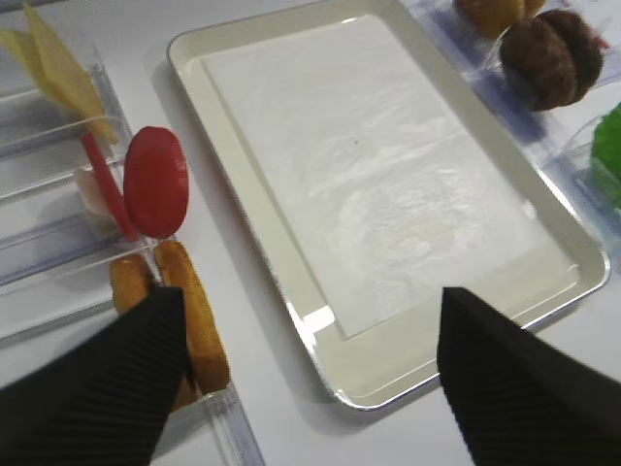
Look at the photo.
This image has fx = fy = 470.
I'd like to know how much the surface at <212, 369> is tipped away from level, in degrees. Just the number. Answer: 61
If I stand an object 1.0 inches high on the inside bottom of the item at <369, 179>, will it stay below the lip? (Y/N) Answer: N.
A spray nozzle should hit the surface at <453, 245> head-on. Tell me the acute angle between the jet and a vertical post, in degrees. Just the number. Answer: 0
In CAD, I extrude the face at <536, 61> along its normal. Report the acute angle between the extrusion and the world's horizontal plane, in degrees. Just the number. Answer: 21
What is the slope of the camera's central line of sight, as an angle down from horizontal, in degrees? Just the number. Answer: 64
